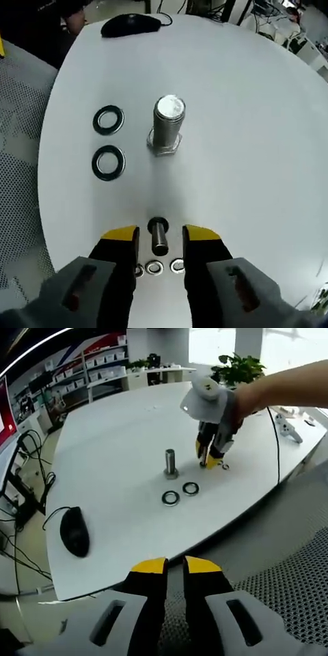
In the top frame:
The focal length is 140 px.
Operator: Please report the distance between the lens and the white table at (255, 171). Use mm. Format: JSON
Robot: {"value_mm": 139}
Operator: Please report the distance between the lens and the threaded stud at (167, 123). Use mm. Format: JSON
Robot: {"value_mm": 82}
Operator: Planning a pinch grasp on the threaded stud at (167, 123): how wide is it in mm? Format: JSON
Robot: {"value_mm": 17}
